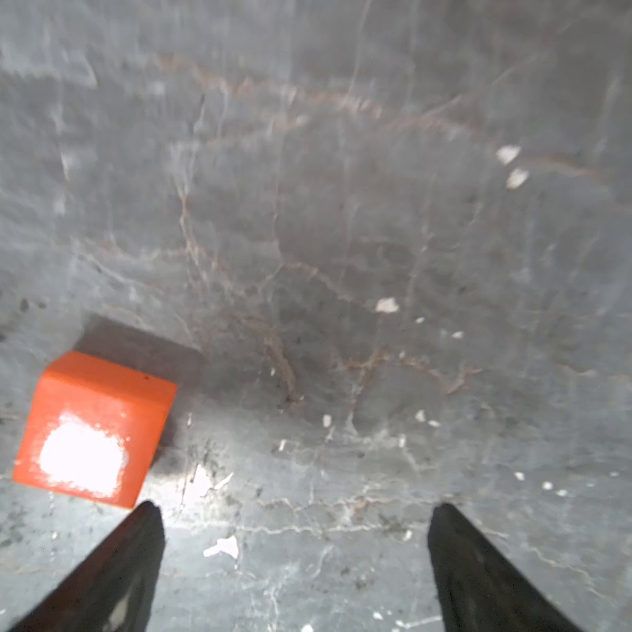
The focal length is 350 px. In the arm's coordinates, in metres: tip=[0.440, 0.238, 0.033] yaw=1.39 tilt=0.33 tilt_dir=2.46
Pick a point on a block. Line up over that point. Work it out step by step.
Block: at (95, 427)
Where the gripper would land: (295, 475)
Error right in the picture: about -0.051 m
Error up in the picture: about 0.027 m
Picture right, in the arm's axes = (cos(yaw), sin(yaw)) = (cos(1.39), sin(1.39)) = (0.180, 0.984)
Picture up, in the arm's axes = (-sin(yaw), cos(yaw)) = (-0.984, 0.180)
Move = error right * picture right + error up * picture up = -0.051 * (0.180, 0.984) + 0.027 * (-0.984, 0.180) = (-0.036, -0.045) m
Goal = tip + move = (0.440, 0.238) + (-0.036, -0.045) = (0.404, 0.193) m
Length of the move = sqrt((-0.036)^2 + (-0.045)^2) = 0.058 m
Already lined up (within 0.02 m)? 0.058 >= 0.02, so no
